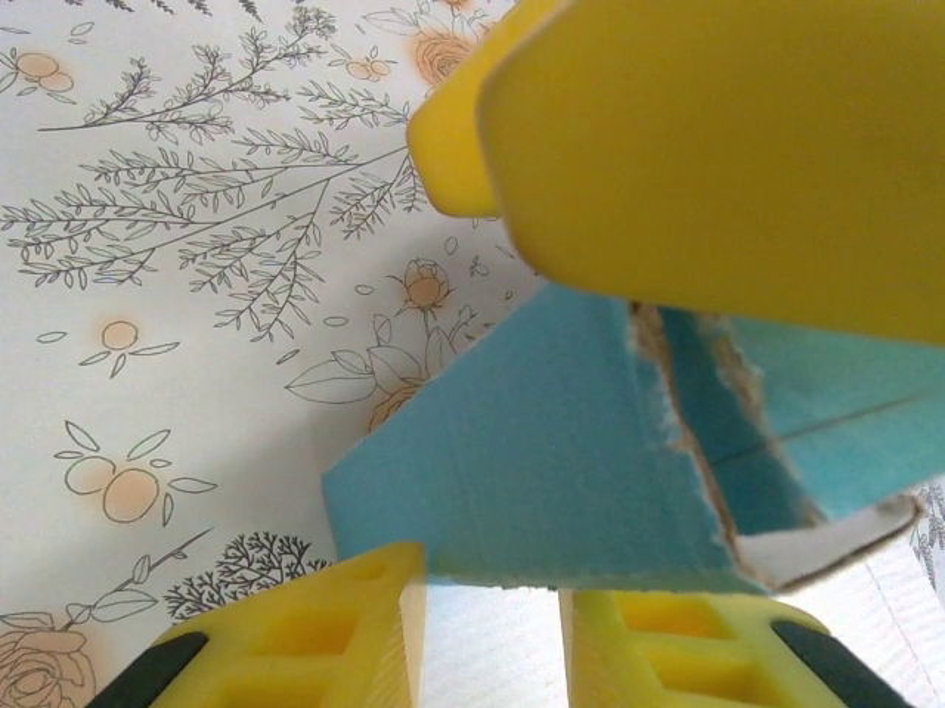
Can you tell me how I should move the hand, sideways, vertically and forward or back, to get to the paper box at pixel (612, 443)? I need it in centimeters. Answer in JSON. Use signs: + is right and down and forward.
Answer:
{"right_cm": 1.2, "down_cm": -3.8, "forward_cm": -2.0}
